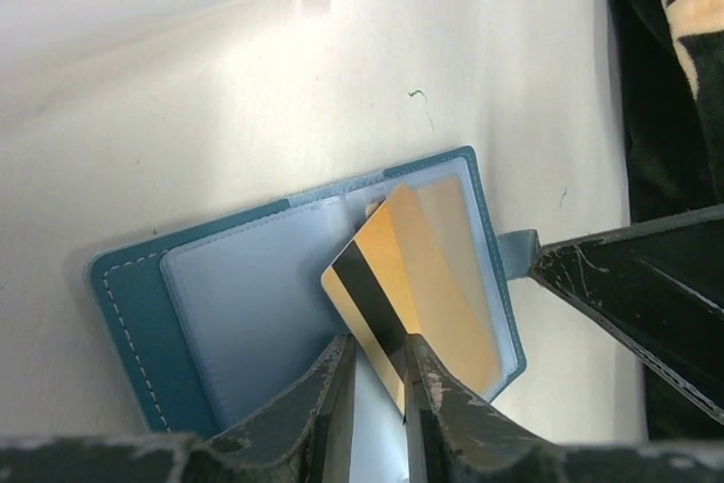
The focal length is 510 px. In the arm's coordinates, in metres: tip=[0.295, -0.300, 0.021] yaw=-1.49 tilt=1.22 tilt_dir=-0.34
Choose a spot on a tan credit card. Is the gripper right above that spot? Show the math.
Tan credit card: pixel (393, 287)
Spot straight below the gripper: (363, 345)
Offset right in the picture: about 0.014 m
Offset up in the picture: about 0.019 m
Picture right, in the arm's axes = (cos(yaw), sin(yaw)) = (cos(-1.49), sin(-1.49)) = (0.081, -0.997)
Picture up, in the arm's axes = (-sin(yaw), cos(yaw)) = (0.997, 0.081)
Move = offset right * picture right + offset up * picture up = 0.014 * (0.081, -0.997) + 0.019 * (0.997, 0.081) = (0.020, -0.012) m
New position = tip + move = (0.295, -0.300) + (0.020, -0.012) = (0.315, -0.312) m
Length of the move = sqrt(0.020^2 + (-0.012)^2) = 0.023 m
Lined up (within 0.02 m)? 0.023 >= 0.02, so no
